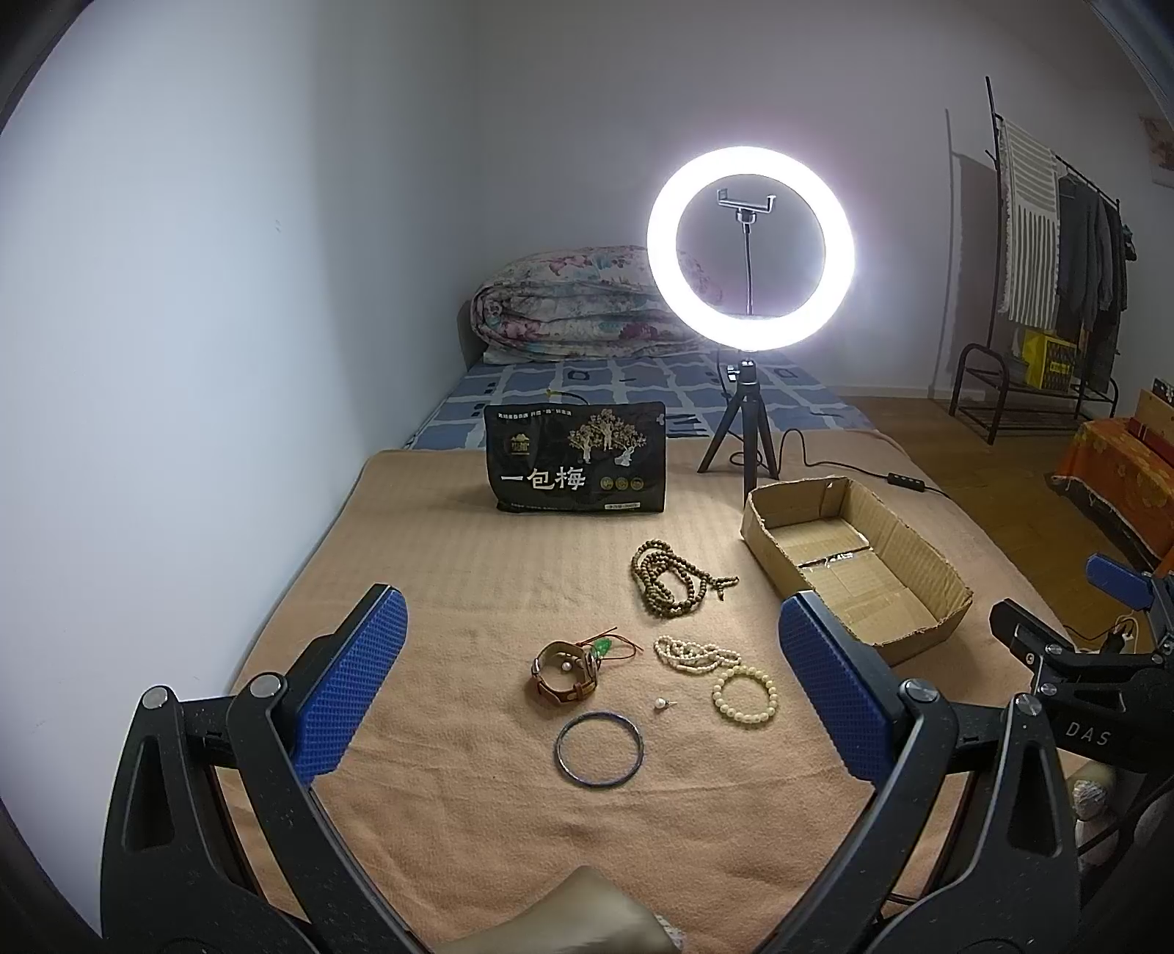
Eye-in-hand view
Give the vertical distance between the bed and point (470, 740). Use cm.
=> 0.0 centimeters
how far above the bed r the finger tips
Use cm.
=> 25.0 centimeters
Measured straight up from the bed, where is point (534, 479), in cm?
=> 4.5 centimeters
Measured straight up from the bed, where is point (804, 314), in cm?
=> 25.7 centimeters
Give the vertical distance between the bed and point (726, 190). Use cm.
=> 40.6 centimeters
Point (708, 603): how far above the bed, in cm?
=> 0.0 centimeters
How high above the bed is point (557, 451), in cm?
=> 8.0 centimeters
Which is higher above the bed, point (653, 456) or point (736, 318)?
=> point (736, 318)
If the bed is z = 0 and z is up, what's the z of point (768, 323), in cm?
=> 24.0 centimeters
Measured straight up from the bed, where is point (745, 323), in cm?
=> 23.8 centimeters
